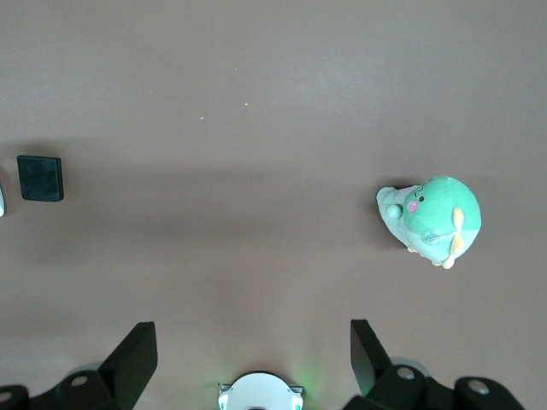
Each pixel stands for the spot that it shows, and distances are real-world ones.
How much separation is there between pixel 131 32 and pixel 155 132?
0.170 meters

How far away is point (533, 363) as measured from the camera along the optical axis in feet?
2.311

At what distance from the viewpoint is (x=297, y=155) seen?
0.605 m

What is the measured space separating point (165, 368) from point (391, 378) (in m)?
0.755

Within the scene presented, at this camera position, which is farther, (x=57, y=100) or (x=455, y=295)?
(x=455, y=295)

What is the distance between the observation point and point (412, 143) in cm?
59.3

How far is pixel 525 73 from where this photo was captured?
55.7 cm

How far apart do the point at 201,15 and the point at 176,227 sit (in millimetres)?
380

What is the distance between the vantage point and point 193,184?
62.3 cm

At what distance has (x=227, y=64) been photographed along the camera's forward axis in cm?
56.7

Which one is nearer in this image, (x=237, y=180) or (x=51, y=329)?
(x=237, y=180)

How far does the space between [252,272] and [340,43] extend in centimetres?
44.9

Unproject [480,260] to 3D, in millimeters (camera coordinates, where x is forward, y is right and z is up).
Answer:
(647, 405, -106)

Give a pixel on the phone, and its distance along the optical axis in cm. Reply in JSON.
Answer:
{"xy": [41, 178], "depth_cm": 60.8}

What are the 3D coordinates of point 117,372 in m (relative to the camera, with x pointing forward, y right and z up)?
(0.114, -0.055, -0.058)

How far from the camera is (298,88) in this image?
1.884 ft

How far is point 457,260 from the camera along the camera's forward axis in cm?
64.9

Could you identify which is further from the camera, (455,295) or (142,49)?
(455,295)
